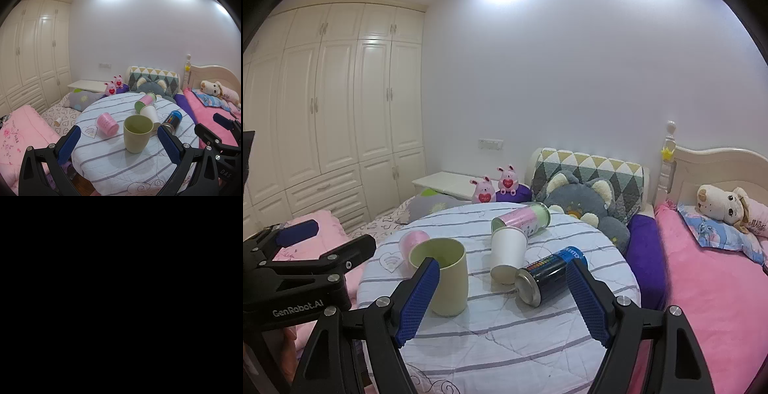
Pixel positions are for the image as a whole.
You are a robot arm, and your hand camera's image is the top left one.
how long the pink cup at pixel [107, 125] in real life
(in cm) 8.5
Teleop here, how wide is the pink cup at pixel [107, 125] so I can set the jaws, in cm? 6.0
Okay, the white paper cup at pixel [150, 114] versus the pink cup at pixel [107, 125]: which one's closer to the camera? pink cup
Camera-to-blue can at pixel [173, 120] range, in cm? 27.6
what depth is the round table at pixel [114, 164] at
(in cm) 20.6
